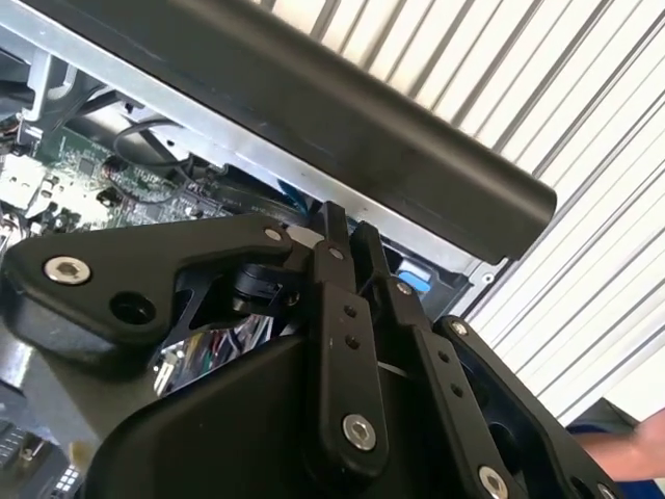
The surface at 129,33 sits 14.1 centimetres from the camera.
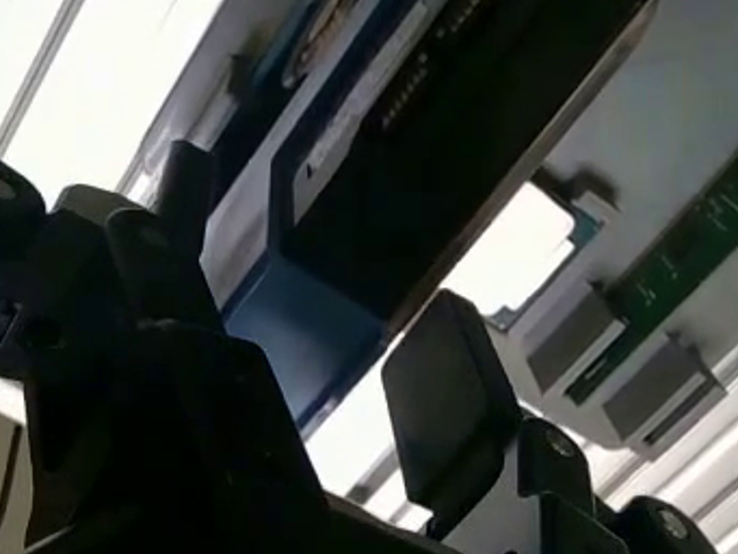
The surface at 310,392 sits 12.4 centimetres from the camera.
